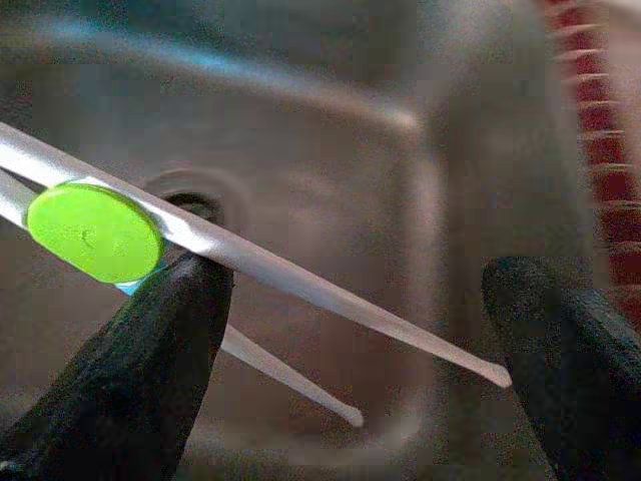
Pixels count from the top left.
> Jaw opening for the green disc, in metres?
approx. 0.027 metres
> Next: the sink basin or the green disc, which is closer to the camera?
the green disc
